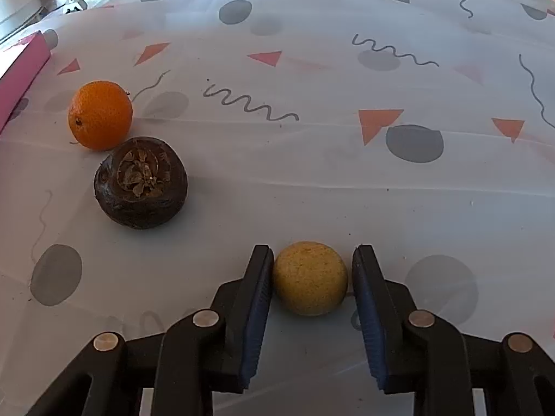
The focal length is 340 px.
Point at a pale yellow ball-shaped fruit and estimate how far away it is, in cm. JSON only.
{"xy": [310, 279], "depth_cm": 10.0}
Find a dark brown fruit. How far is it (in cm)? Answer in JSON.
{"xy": [140, 190], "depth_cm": 12.2}
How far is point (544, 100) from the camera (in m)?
0.188
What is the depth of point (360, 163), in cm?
15.7
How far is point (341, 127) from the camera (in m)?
0.175
